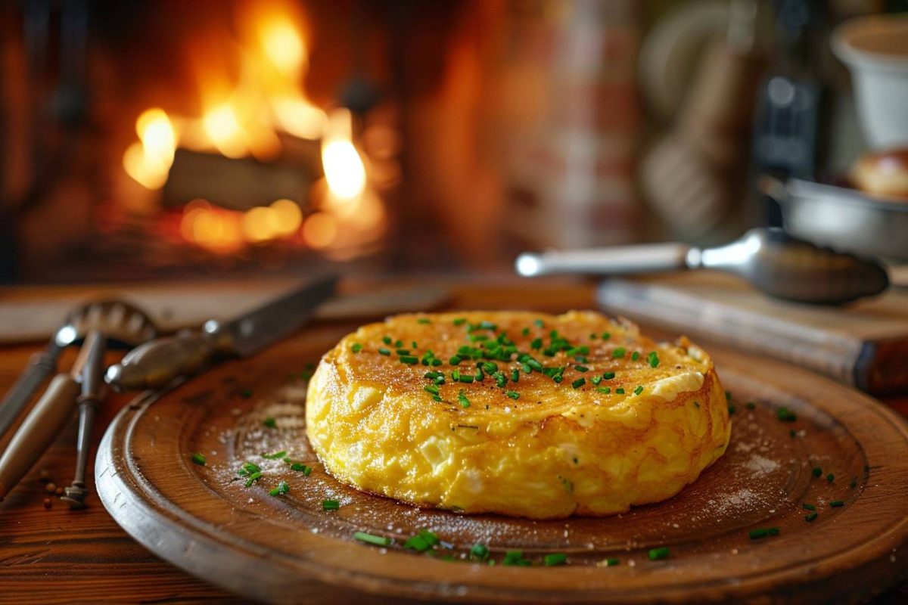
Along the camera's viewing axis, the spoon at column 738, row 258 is 0.759 meters out.
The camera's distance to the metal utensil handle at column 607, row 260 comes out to 0.812 meters.
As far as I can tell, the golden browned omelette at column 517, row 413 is 0.533 meters from the camera.
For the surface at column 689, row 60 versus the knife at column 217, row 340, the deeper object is the surface at column 689, row 60.
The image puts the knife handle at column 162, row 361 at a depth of 0.612 meters.
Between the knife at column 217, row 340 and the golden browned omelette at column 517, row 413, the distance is 0.175 meters.
